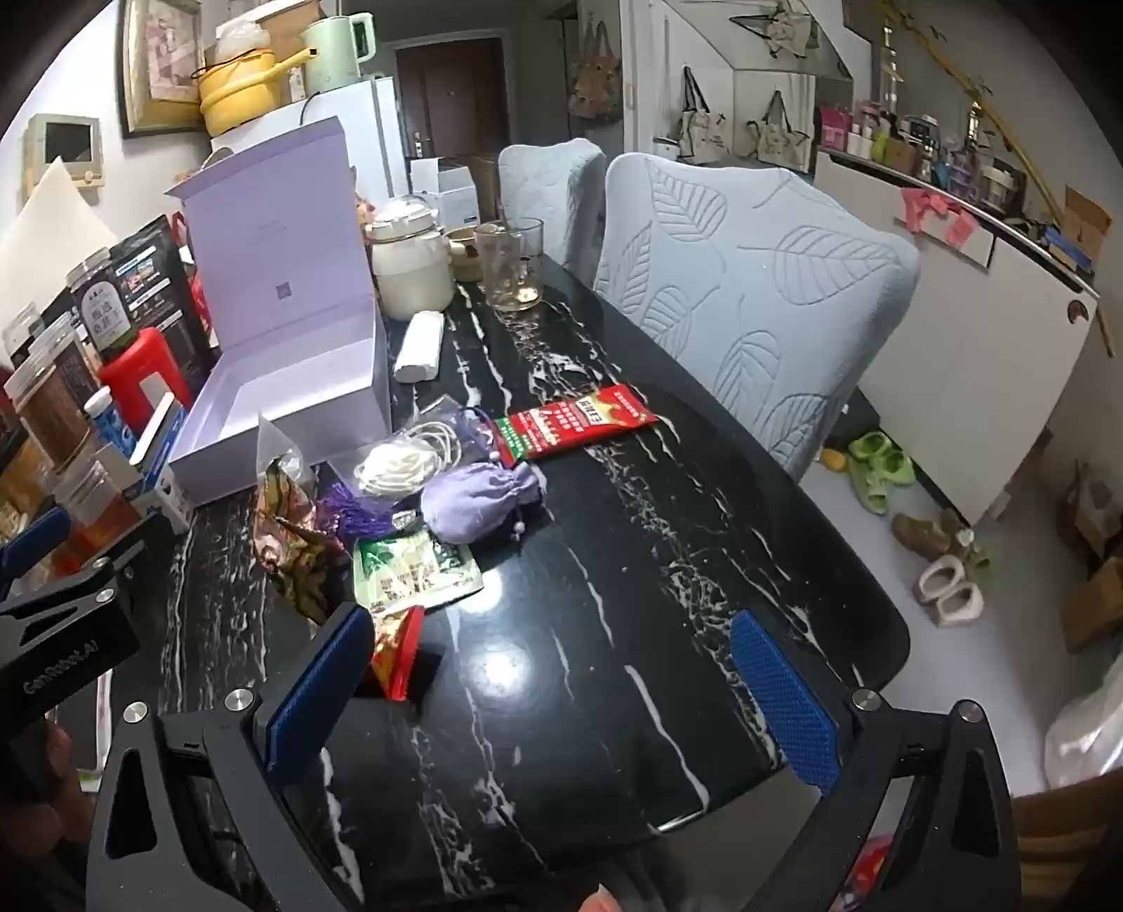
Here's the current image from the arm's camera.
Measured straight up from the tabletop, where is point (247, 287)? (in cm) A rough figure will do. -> about 12 centimeters
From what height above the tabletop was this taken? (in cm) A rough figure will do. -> about 23 centimeters
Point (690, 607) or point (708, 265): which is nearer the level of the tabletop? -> point (690, 607)
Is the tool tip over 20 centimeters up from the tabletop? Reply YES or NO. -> NO
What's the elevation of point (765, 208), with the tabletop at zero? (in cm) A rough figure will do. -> about 16 centimeters
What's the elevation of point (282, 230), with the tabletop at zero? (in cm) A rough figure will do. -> about 18 centimeters
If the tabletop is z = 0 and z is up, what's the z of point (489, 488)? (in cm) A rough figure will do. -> about 3 centimeters
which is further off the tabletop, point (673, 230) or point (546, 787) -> point (673, 230)
